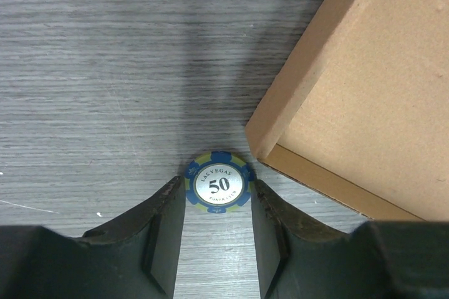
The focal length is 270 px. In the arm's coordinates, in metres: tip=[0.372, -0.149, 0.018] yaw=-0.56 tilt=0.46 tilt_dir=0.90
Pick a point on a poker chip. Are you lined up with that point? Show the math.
Poker chip: at (219, 184)
Where the gripper would land: (216, 183)
Offset right in the picture ≈ 0.001 m
Offset up in the picture ≈ 0.001 m
Picture right, in the arm's axes = (cos(yaw), sin(yaw)) = (cos(-0.56), sin(-0.56)) = (0.847, -0.531)
Picture up, in the arm's axes = (-sin(yaw), cos(yaw)) = (0.531, 0.847)
Move = offset right · picture right + offset up · picture up = 0.001 · (0.847, -0.531) + 0.001 · (0.531, 0.847) = (0.001, 0.000) m
Target = tip + move = (0.372, -0.149) + (0.001, 0.000) = (0.373, -0.149) m
Length of the move = √(0.001² + 0.000²) = 0.001 m
Lined up (within 0.02 m)? 0.001 < 0.02, so yes
